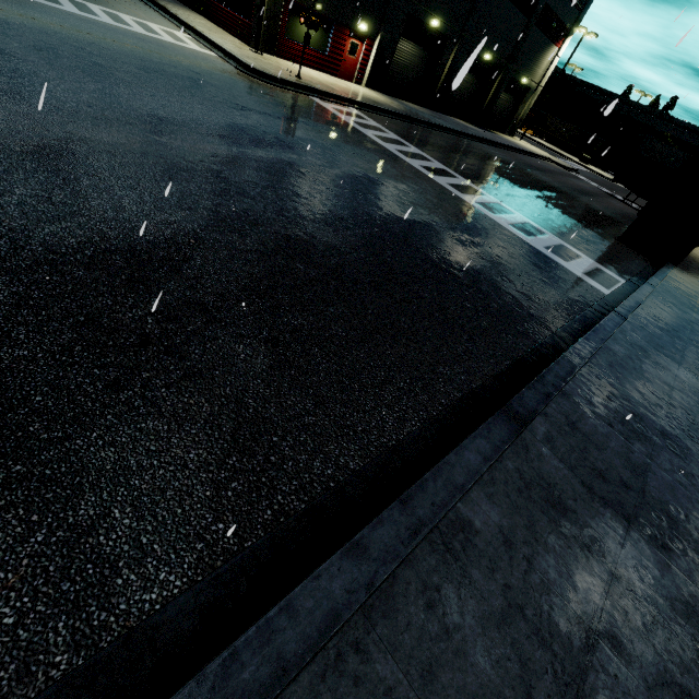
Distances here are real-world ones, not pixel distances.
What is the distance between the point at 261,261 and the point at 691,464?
647 centimetres

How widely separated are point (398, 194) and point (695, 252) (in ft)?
77.3

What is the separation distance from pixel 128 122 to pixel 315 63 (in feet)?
61.5

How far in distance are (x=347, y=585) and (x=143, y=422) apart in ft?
6.49

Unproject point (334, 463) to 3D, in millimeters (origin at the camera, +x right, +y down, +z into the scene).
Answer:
(-133, 1026, 3143)

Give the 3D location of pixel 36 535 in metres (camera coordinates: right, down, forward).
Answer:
(-1.89, 1.12, 2.11)

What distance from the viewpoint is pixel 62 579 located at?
202 cm

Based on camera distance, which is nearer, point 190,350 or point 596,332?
point 190,350

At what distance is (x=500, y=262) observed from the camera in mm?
8586

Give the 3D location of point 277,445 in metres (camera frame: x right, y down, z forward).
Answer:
(-0.63, 0.84, 3.08)

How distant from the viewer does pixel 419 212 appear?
30.2ft

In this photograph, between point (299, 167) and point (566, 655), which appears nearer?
point (566, 655)

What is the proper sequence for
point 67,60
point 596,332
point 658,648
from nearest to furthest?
point 658,648 < point 596,332 < point 67,60

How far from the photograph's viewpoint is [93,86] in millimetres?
7535

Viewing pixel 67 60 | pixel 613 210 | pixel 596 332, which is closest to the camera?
pixel 596 332

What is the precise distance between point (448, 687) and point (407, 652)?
11.2 inches

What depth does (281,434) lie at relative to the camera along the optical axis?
317 centimetres

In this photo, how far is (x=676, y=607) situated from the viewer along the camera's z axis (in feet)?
9.81

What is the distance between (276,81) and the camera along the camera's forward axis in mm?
14727

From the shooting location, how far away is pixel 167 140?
6.89 m

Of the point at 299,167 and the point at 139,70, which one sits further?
the point at 139,70

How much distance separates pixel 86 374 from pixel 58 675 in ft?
6.55

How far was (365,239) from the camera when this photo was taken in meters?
6.79
